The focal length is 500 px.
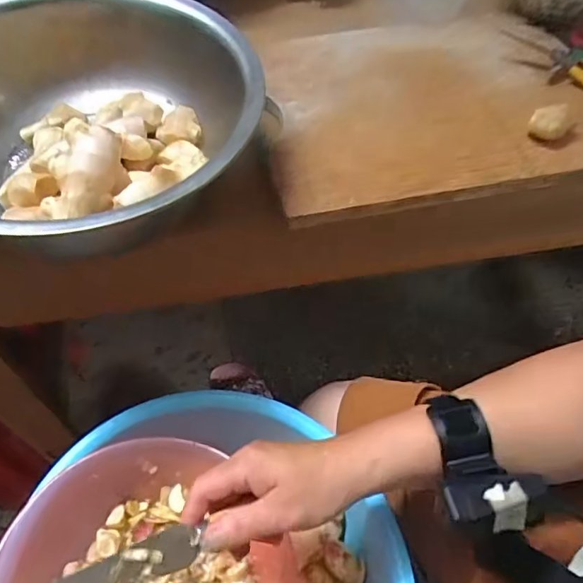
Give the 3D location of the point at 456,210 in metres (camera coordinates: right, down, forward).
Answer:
(0.164, -0.082, 0.523)

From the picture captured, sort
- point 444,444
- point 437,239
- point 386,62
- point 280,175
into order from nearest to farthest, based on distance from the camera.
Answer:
1. point 444,444
2. point 280,175
3. point 437,239
4. point 386,62

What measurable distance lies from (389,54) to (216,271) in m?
0.362

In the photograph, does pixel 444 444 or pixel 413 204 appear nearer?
pixel 444 444

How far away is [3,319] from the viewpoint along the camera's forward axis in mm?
504

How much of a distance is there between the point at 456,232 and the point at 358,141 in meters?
0.140

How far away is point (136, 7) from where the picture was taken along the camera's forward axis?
1.676 feet

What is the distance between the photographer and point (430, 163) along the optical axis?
1.705 feet

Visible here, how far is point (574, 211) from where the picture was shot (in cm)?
56.3

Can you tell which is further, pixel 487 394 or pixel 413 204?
pixel 413 204

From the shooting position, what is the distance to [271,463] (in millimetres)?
354

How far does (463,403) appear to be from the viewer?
38.5 cm

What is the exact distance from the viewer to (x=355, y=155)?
1.685ft

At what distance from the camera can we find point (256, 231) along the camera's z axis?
1.545 feet

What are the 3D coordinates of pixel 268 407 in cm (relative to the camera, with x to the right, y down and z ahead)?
(-2.4, 11.9, 51.6)

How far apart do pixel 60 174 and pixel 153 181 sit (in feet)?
0.257

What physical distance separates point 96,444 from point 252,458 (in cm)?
20.9

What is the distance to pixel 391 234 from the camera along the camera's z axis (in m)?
0.523

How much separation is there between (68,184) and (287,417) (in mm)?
302

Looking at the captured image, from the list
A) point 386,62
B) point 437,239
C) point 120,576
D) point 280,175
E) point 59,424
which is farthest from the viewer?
point 59,424

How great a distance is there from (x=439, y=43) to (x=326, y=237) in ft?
1.213

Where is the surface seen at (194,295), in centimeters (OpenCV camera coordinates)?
(-10.2, 0.5, 52.2)

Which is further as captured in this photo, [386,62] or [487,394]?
[386,62]
